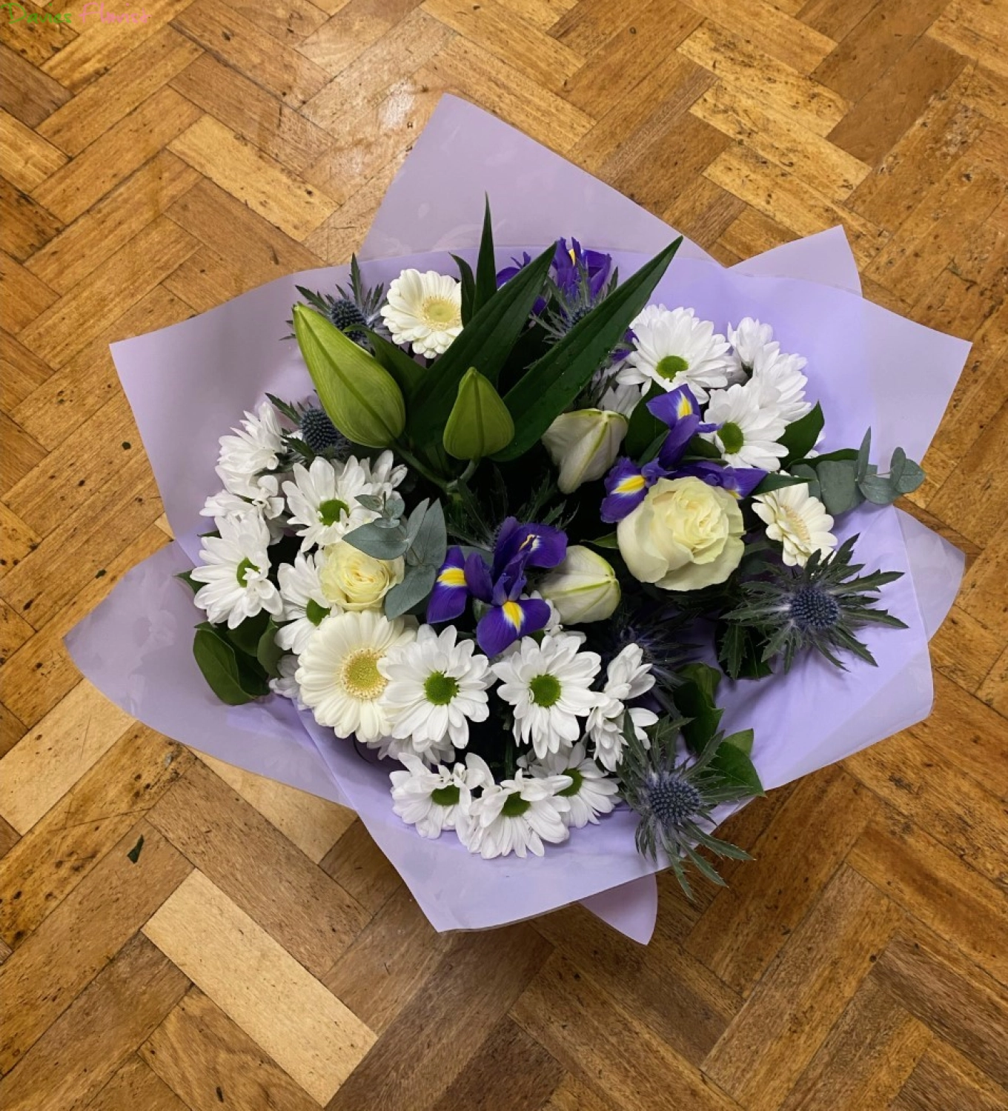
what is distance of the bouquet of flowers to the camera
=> 72 centimeters
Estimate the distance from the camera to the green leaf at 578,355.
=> 74 centimeters
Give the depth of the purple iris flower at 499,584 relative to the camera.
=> 72 centimeters
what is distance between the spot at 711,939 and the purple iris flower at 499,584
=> 48 centimeters
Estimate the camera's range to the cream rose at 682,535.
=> 70 centimeters
